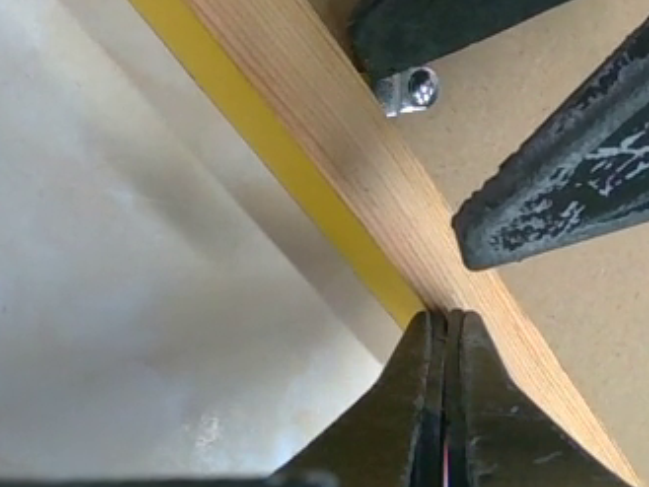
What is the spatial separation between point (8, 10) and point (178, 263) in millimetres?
44

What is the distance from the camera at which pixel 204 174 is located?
0.460ft

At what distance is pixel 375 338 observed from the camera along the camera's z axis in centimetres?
16.4

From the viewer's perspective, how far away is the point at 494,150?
16.5cm

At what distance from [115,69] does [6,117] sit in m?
0.016

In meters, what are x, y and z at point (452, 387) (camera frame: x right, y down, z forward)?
(0.016, 0.018, 0.107)

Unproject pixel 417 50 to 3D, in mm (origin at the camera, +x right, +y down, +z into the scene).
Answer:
(15, -32, 138)

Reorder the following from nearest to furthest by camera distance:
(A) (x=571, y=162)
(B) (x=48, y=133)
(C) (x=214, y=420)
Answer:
(A) (x=571, y=162) → (B) (x=48, y=133) → (C) (x=214, y=420)

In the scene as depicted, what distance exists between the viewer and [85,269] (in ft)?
0.439

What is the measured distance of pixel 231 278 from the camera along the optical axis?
0.146m

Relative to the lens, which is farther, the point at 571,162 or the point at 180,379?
the point at 180,379

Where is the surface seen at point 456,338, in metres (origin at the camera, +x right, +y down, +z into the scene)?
(0.020, 0.014, 0.128)

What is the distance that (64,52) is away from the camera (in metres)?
0.126

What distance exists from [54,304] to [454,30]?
0.075m

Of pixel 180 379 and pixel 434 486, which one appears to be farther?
pixel 180 379

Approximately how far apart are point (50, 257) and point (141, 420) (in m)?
0.031

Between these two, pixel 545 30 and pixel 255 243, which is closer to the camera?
pixel 255 243

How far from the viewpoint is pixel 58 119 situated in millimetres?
128

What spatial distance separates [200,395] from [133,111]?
0.158ft

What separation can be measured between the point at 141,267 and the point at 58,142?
0.023 meters

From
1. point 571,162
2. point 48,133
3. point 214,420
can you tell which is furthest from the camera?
point 214,420

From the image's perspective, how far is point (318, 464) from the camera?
3.31 inches

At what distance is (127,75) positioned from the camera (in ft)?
0.429
